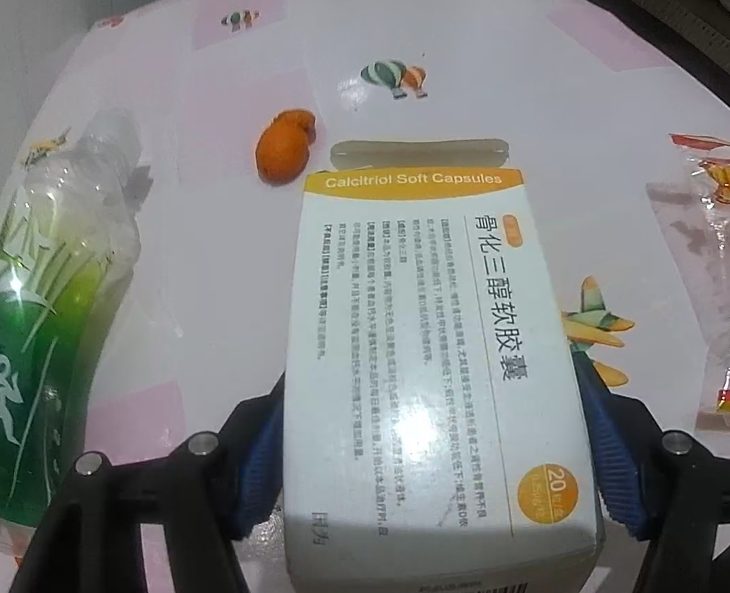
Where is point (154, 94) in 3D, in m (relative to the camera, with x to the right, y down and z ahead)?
(-0.179, -0.155, 0.290)

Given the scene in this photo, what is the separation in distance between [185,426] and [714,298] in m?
0.23

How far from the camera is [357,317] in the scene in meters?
0.10

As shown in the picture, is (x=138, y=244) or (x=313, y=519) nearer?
(x=313, y=519)

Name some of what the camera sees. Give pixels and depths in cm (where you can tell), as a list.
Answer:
- white-and-yellow medicine box (440, 381): 9.5 cm
- orange peel (285, 146): 20.5 cm
- crushed green plastic bottle (37, 311)
- table (482, 19): 27.2 cm

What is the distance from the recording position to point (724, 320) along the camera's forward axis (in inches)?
5.25

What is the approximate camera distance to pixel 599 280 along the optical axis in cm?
15.6

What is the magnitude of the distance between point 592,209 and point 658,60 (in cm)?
18.0

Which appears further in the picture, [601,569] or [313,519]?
[601,569]

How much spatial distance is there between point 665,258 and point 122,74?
0.46 m

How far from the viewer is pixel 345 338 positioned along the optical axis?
103 millimetres

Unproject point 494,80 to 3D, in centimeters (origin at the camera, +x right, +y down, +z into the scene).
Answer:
(7.6, -13.2, 22.9)

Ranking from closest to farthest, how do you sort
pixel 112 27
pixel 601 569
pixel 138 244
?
1. pixel 601 569
2. pixel 138 244
3. pixel 112 27

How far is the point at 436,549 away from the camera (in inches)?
2.99

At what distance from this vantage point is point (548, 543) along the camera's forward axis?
0.07m

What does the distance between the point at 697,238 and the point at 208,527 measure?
21.4 cm

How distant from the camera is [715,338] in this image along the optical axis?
13.1cm

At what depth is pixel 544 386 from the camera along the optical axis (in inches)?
3.63
